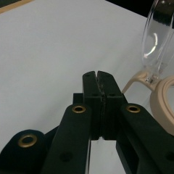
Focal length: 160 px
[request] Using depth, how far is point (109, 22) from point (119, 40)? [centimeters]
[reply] 8.5
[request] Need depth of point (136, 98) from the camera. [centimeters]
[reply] 26.9
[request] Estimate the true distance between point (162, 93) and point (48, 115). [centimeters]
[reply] 14.8
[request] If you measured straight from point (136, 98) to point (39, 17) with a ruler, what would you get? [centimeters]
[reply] 29.6
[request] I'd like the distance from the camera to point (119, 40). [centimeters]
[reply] 37.0
